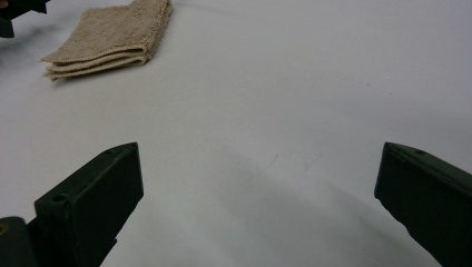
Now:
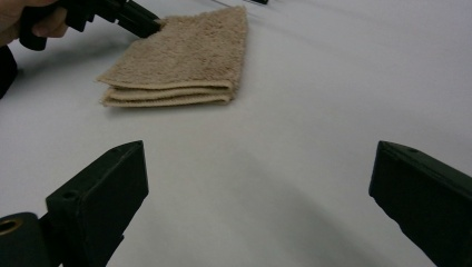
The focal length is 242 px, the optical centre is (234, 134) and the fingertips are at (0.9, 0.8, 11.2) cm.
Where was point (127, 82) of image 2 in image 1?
[67, 58]
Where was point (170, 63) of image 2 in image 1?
[102, 40]
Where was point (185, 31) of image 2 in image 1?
[119, 17]
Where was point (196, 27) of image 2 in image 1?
[128, 12]
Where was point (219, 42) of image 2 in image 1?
[143, 20]
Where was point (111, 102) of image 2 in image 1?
[54, 75]
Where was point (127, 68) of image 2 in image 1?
[68, 50]
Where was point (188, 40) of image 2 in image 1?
[120, 22]
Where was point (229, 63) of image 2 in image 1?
[145, 32]
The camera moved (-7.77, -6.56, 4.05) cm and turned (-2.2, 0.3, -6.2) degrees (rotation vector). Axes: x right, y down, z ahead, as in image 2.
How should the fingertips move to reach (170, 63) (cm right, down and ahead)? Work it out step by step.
In image 1: (102, 40)
Lens distortion: small
With the camera's turn undone = (102, 40) rotated by (2.2, -0.3, 6.2) degrees = (110, 15)
Parallax in x = 110 - 170 = -60 px
Pixels from centre = 110 - 234 = -124 px
Depth = (focal length * move right - pixels from centre * move ahead) / parallax = (242 * (-7.77) - (-124) * 4.05) / (-60) = (-1880.34 - (-502.2)) / (-60) = -1378.14 / (-60) = 23.0 cm
Right of the camera = (x - centre x) * depth / focal length = (170 - 234) * 23.0 / 242 = -6.1 cm
Down from the camera = (y - centre y) * depth / focal length = (63 - 134) * 23.0 / 242 = -6.7 cm
From the fingertips = (right, down, depth) - fingertips = (-6.1, -6.7, 23.0) - (0.9, 0.8, 11.2) = (-7.0, -7.5, 11.8) cm
If I closed now, would that point be between the fingertips? no
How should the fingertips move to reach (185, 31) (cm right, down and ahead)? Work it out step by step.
In image 1: (119, 17)
Lens distortion: small
With the camera's turn undone = (119, 17) rotated by (2.2, -0.3, 6.2) degrees = (129, -7)
Parallax in x = 129 - 185 = -56 px
Pixels from centre = 129 - 234 = -105 px
Depth = (focal length * move right - pixels from centre * move ahead) / parallax = (242 * (-7.77) - (-105) * 4.05) / (-56) = (-1880.34 - (-425.25)) / (-56) = -1455.09 / (-56) = 26.0 cm
Right of the camera = (x - centre x) * depth / focal length = (185 - 234) * 26.0 / 242 = -5.3 cm
Down from the camera = (y - centre y) * depth / focal length = (31 - 134) * 26.0 / 242 = -11.1 cm
From the fingertips = (right, down, depth) - fingertips = (-5.3, -11.1, 26.0) - (0.9, 0.8, 11.2) = (-6.2, -11.9, 14.8) cm
If I closed now, would that point be between the fingertips? no
